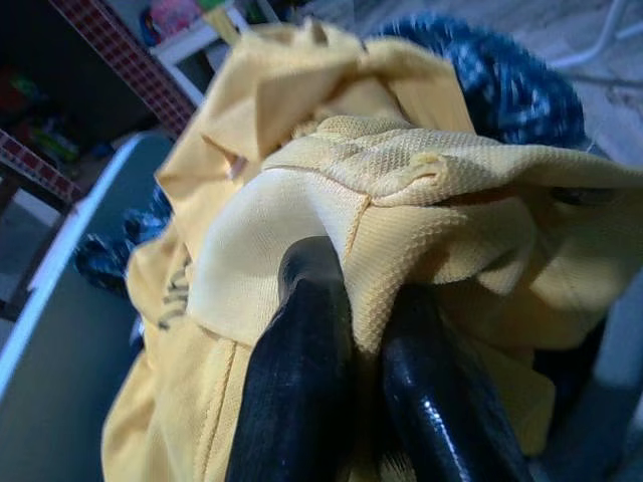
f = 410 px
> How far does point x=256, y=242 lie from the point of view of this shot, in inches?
Approximately 4.6in
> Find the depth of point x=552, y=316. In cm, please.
Approximately 11.0cm
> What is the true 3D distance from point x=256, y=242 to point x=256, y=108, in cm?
Approximately 9.6cm
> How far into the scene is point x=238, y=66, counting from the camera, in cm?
Approximately 21.4cm
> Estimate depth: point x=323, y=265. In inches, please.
Approximately 2.9in
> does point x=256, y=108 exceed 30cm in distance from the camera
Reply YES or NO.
NO
